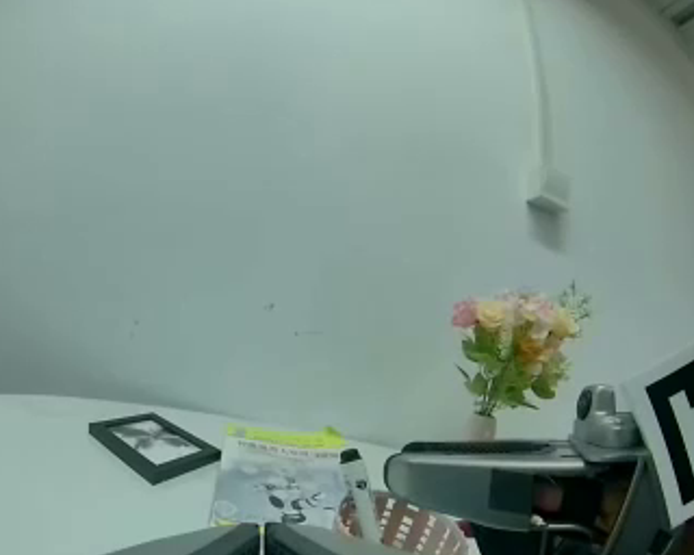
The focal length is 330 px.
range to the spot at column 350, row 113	653 millimetres
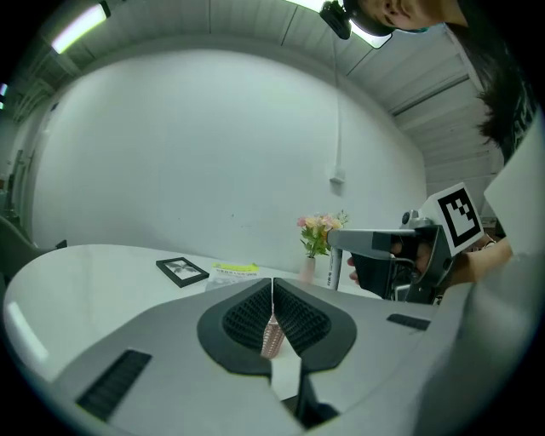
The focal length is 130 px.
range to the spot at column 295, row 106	654 millimetres
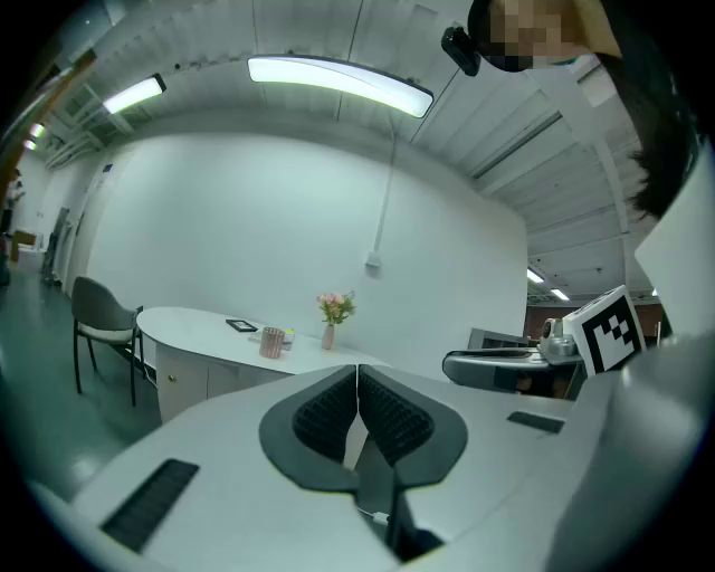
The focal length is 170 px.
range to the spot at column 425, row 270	1252 millimetres
